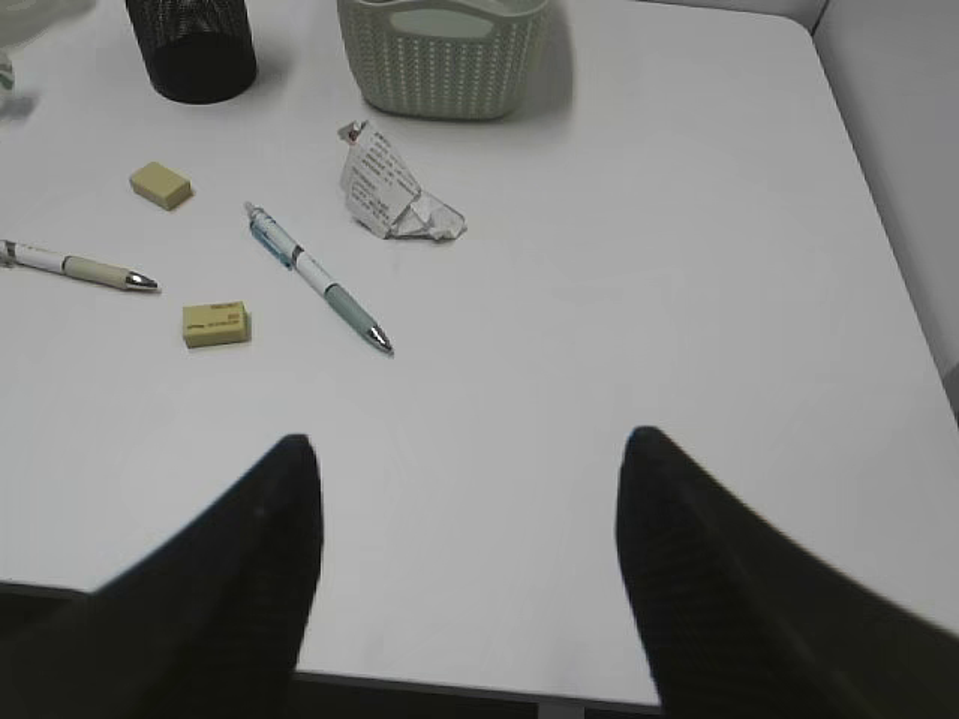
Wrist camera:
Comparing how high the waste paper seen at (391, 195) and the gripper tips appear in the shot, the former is higher.
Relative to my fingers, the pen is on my left.
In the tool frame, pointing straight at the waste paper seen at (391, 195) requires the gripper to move down.
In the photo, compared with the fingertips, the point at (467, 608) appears lower.
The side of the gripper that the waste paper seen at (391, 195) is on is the left.
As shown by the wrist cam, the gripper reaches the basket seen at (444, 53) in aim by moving up.
